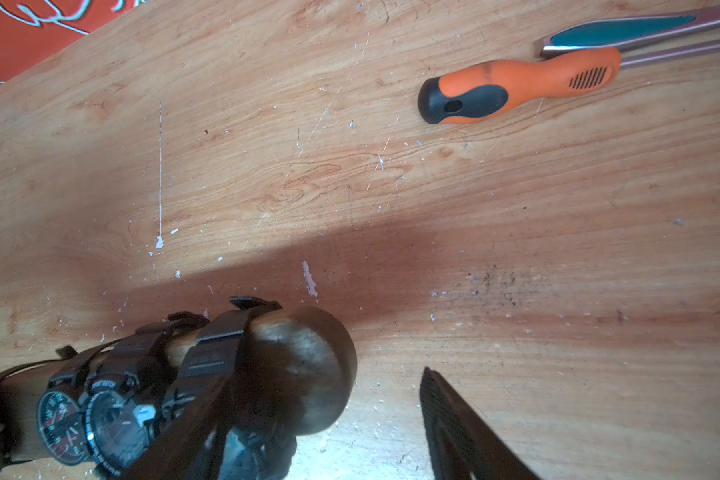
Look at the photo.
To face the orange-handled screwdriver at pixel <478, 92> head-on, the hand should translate 0.10 meters right and 0.09 meters up.
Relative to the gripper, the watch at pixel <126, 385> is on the left.
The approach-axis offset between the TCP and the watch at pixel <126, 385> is 0.02 meters.
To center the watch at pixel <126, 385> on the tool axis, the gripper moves 0.09 meters left and 0.03 meters down.
